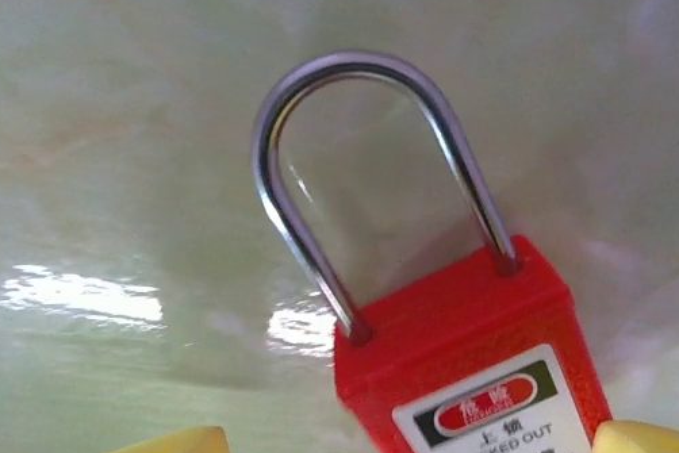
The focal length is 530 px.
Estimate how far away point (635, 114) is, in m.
0.088
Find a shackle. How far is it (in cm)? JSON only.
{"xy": [340, 65], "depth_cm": 7.7}
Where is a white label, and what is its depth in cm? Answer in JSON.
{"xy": [499, 436], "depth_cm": 9.0}
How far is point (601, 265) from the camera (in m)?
0.100
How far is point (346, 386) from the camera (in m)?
0.084
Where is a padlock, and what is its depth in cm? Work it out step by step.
Location: (465, 375)
Edge pixels: (338, 320), (532, 244)
Size in the image = sqrt((532 - 338)^2 + (320 - 244)^2) = 208 px
True size ≈ 3.5 cm
Distance from the camera = focal length * true size / size in the image = 530 * 3.5 / 208 = 8.9 cm
